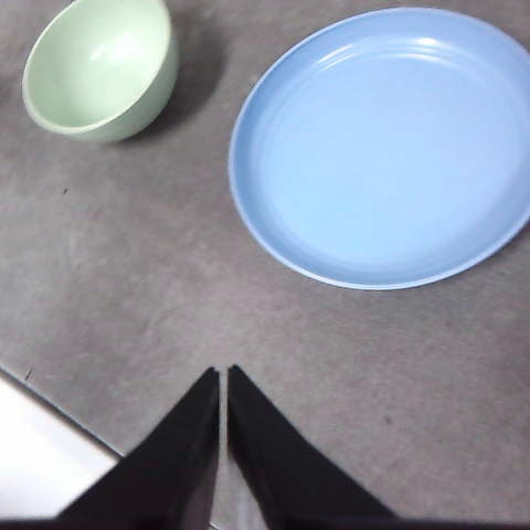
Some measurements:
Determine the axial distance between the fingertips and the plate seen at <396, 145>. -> around 24.2 centimetres
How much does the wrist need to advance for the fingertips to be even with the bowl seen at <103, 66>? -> around 38.1 centimetres
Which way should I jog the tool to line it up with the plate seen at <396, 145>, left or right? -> right
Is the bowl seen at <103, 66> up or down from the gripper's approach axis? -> up
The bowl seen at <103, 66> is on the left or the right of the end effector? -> left
